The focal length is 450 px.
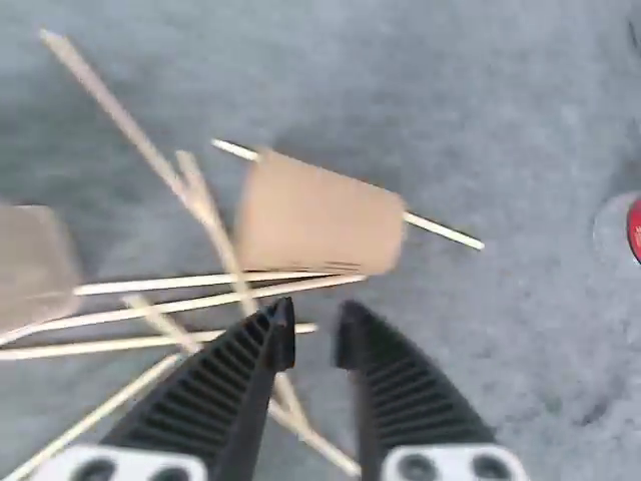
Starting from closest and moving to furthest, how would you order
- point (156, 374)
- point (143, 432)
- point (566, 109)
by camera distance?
1. point (143, 432)
2. point (156, 374)
3. point (566, 109)

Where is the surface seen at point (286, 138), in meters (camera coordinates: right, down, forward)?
(-0.019, -0.065, 0.308)

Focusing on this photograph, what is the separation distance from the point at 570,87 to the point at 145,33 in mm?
307

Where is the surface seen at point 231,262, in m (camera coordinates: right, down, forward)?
(-0.054, 0.018, 0.295)

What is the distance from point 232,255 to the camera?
0.296m

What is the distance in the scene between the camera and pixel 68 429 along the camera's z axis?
0.272 metres

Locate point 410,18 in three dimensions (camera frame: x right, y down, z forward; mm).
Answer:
(68, -156, 328)

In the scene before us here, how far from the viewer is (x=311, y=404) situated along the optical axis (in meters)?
0.295

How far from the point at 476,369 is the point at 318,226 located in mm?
166

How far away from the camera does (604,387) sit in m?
0.329

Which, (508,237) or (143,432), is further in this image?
(508,237)

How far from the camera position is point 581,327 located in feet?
1.083

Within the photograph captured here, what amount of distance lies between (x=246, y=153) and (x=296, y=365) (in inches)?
5.61

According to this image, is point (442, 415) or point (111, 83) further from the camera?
point (111, 83)

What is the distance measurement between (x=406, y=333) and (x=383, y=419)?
0.761ft

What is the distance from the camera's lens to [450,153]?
325mm

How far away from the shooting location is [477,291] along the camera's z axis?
1.050 ft

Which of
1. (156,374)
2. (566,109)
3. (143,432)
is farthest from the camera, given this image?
(566,109)

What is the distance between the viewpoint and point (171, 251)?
11.48 inches

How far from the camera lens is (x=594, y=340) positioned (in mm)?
331

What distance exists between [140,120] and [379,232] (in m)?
0.171

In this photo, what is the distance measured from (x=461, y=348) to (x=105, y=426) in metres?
0.234

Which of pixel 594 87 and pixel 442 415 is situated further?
pixel 594 87
